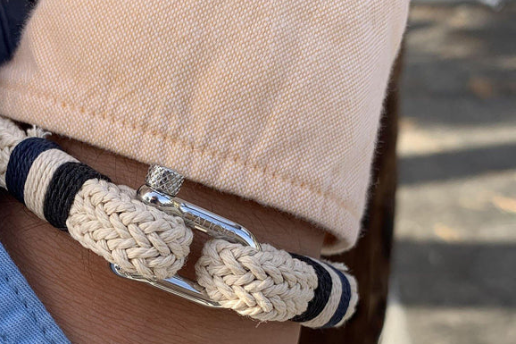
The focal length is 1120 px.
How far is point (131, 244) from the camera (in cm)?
19.1
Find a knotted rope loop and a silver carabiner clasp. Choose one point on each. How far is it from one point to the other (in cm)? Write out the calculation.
Knotted rope loop: pixel (160, 235), depth ≈ 19.2 cm
Silver carabiner clasp: pixel (193, 218), depth ≈ 19.7 cm
Offset in the image plane ≈ 0.7 cm
Depth offset = 19.7 − 19.2 = 0.5 cm
Total distance = √(offset in the image plane² + depth offset²) = √(0.7² + 0.5²) = 0.9 cm
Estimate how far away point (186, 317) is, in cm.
20.9
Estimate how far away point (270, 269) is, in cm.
19.9
